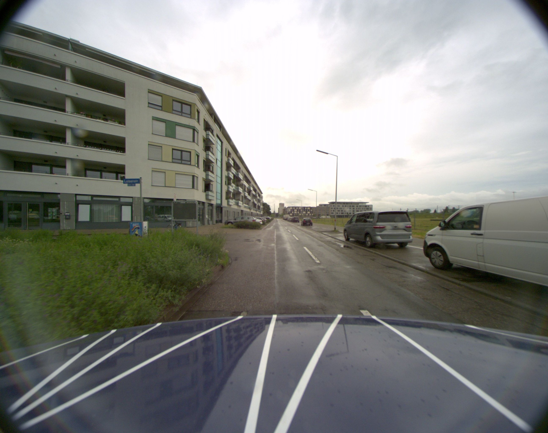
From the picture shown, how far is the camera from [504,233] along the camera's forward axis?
4030 mm

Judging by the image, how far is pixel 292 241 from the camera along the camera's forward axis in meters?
12.3

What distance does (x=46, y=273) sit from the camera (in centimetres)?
305

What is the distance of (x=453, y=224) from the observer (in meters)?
5.19

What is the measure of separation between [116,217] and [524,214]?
26.2 m

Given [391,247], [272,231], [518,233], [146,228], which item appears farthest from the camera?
[272,231]

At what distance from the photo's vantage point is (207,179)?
26.7 m

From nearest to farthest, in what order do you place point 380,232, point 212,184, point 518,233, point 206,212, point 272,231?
point 518,233
point 380,232
point 272,231
point 206,212
point 212,184

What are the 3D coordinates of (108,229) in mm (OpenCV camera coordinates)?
(-16373, 1071, 18907)

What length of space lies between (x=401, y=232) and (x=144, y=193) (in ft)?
75.6

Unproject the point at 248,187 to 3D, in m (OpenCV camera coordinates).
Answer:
(-9.23, -10.67, 66.18)

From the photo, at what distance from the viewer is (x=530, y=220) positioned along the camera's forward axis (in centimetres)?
366

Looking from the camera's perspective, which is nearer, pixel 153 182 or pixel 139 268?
pixel 139 268

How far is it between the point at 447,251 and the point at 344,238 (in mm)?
7658

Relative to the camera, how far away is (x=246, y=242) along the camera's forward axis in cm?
1196

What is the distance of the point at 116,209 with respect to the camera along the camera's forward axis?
63.8 feet

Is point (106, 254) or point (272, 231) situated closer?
point (106, 254)

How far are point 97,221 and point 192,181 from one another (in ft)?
32.0

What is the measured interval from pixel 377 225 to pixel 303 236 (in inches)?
283

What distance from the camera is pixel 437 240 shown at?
573 centimetres

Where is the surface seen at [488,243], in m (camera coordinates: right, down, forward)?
(4.80, 0.57, 4.34)

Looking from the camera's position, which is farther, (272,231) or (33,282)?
(272,231)

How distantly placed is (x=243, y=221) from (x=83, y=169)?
17.5m
